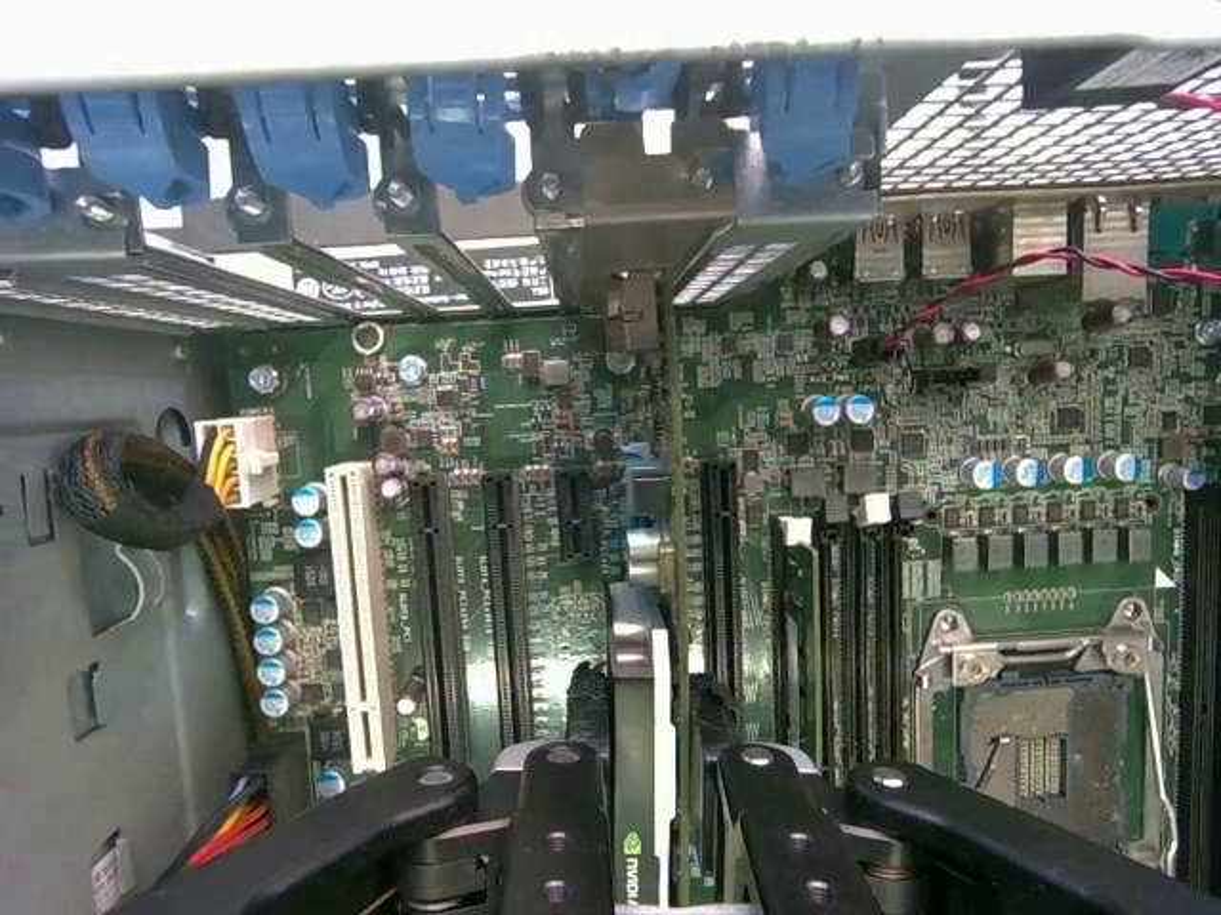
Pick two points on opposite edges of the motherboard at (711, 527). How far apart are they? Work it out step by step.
True size ≈ 26.5 cm
Edge pixels: (285, 488), (1184, 571)
Size in pixels = √((1184 - 285)² + (571 - 488)²) = 903 px
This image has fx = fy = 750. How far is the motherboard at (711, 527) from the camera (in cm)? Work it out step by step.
Distance = focal length · true size / size in pixels = 750 · 26.5 / 903 = 22.0 cm
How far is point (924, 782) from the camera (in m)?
0.097
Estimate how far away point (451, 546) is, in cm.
21.6
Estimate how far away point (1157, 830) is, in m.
0.228
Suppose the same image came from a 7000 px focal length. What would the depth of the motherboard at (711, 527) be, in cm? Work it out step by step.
Distance = focal length · true size / size in pixels = 7000 · 26.5 / 903 = 205.4 cm
